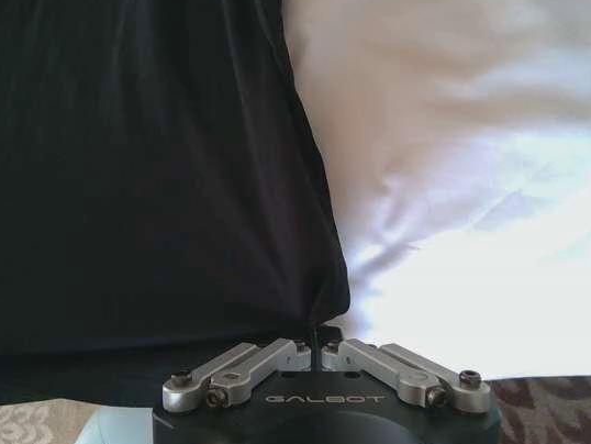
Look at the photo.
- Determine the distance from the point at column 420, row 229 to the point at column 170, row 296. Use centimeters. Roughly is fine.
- Around 16 cm, point to point.
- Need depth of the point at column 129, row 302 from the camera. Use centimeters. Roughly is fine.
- Close to 28 cm.
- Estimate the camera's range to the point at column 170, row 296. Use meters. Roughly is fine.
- The depth is 0.27 m.
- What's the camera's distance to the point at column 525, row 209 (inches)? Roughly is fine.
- 9 in or so.
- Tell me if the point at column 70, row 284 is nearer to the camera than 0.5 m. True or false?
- True.
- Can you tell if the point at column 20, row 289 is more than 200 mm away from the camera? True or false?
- True.
